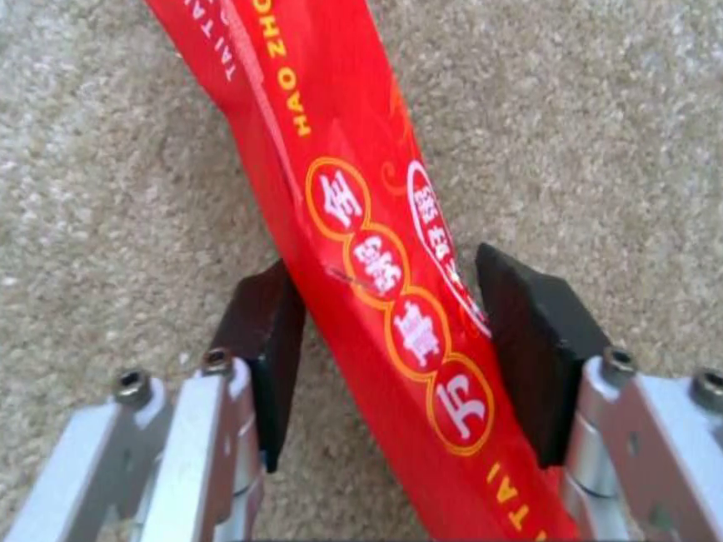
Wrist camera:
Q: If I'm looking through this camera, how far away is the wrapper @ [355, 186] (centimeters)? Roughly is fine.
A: 11
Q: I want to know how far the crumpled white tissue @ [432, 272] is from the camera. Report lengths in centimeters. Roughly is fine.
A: No crumpled white tissue in this image.
